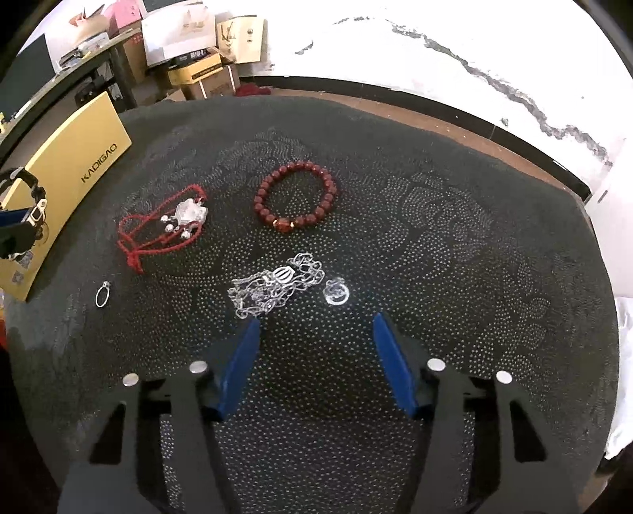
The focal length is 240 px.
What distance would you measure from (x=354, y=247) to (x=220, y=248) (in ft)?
0.284

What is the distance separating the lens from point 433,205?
161 millimetres

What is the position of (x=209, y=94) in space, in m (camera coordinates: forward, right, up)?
(1.081, -0.644, 0.970)

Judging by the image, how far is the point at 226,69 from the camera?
104.4cm

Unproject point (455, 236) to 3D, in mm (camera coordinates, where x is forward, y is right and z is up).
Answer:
(146, 94, 15)

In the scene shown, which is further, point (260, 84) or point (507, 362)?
point (260, 84)

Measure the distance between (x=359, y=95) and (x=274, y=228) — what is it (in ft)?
4.720

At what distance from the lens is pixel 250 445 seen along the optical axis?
90 mm

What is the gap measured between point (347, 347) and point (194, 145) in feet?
0.842

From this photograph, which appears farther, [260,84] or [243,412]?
[260,84]

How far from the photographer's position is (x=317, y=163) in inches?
7.43

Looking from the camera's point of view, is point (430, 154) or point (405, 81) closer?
point (430, 154)

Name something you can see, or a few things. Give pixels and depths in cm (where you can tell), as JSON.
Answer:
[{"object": "small silver ring", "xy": [103, 293]}, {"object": "dark patterned cloth", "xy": [454, 245], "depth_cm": 14.3}, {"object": "silver pendant", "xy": [185, 215], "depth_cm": 16.2}, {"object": "tangled silver chain", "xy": [273, 288]}, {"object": "dark red bead bracelet", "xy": [297, 197]}]

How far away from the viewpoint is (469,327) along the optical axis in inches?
4.51

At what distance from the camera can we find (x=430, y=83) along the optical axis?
0.934m

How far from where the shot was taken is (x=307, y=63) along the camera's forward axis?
3.700 ft

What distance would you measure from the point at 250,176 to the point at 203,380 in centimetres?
16.1

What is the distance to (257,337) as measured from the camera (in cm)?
10.9
